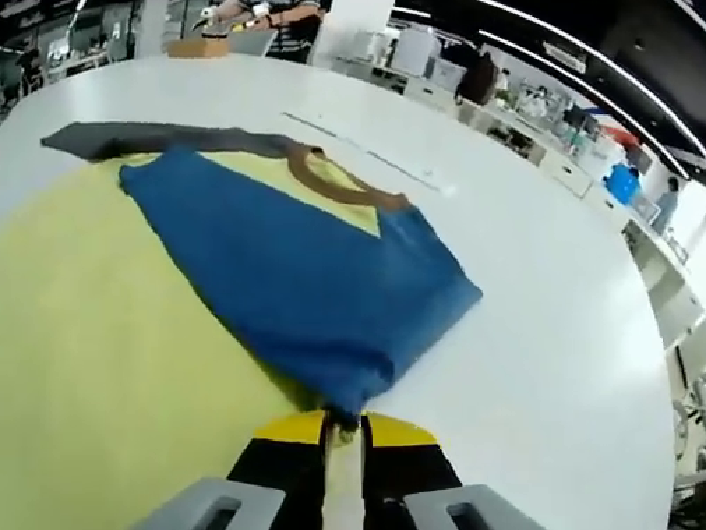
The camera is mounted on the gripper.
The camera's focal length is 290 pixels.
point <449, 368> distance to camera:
0.164 meters.
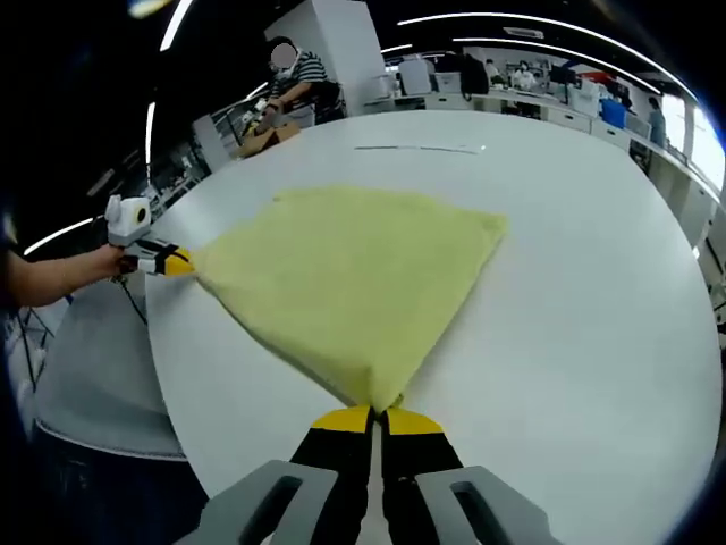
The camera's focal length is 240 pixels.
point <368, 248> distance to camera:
0.196 meters.
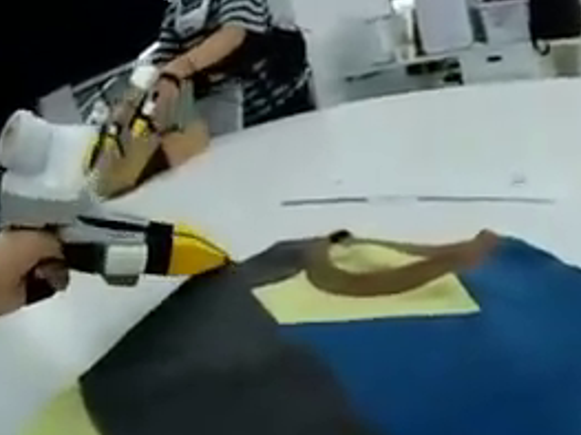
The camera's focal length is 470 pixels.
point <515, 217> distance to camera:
0.295 meters.
